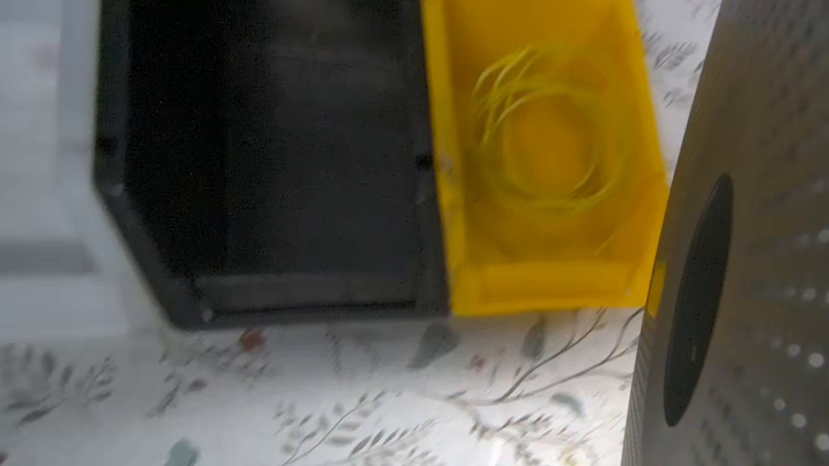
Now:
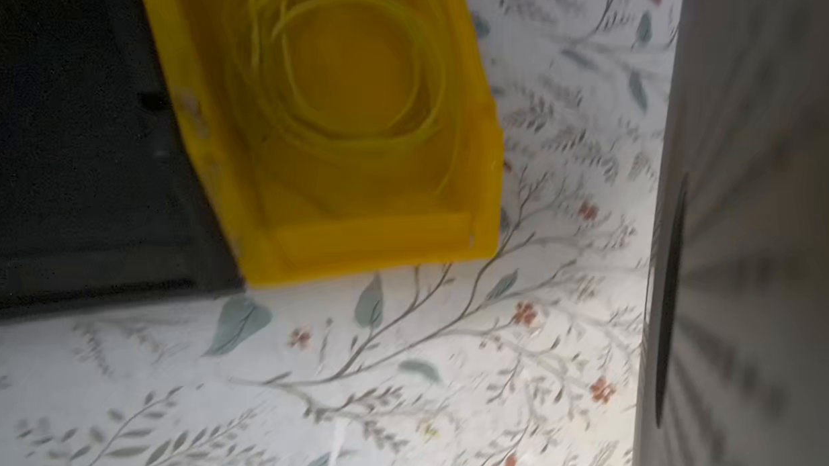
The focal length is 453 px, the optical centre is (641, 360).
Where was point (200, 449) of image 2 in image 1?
[390, 447]
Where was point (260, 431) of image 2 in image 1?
[436, 439]
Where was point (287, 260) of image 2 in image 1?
[485, 292]
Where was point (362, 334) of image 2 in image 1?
[525, 365]
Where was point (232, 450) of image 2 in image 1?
[412, 452]
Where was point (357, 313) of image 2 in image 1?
[523, 347]
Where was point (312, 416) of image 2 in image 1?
[476, 432]
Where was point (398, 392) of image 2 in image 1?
[548, 421]
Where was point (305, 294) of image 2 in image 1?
[486, 326]
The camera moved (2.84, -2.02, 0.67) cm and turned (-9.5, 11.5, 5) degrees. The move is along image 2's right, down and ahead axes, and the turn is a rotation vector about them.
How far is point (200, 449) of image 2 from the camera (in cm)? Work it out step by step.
In image 1: (390, 447)
Lens distortion: small
Corrected for the turn = (390, 447) rotated by (9.5, -11.5, -5) degrees = (269, 406)
Shift in x = 269 - 200 = 69 px
Pixels from centre = 269 - 641 = -372 px
Depth = (focal length * move right - pixels from centre * move ahead) / shift = (453 * 2.84 - (-372) * 0.67) / 69 = (1286.52 - (-249.24)) / 69 = 1535.76 / 69 = 22.3 cm
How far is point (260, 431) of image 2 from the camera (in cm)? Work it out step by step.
In image 1: (436, 439)
Lens distortion: small
Corrected for the turn = (436, 439) rotated by (9.5, -11.5, -5) degrees = (325, 391)
Shift in x = 325 - 260 = 65 px
Pixels from centre = 325 - 641 = -316 px
Depth = (focal length * move right - pixels from centre * move ahead) / shift = (453 * 2.84 - (-316) * 0.67) / 65 = (1286.52 - (-211.72)) / 65 = 1498.24 / 65 = 23.0 cm
